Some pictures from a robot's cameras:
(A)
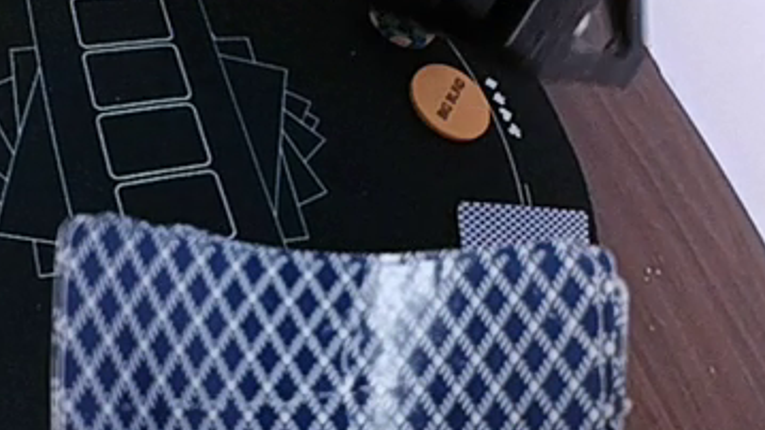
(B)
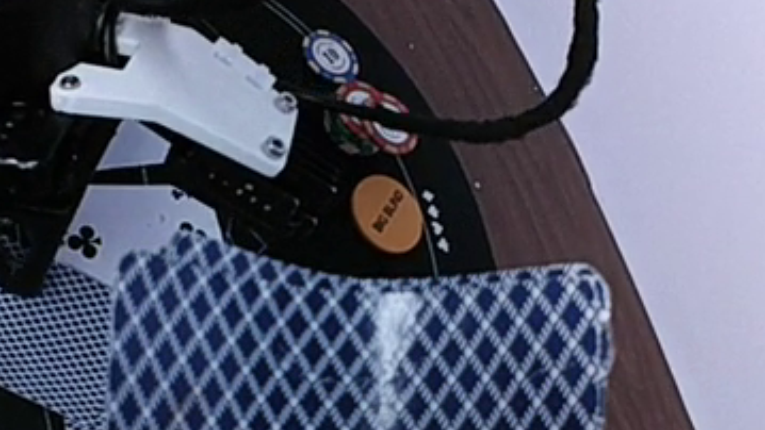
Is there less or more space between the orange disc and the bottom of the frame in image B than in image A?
less
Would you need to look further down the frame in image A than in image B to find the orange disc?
no
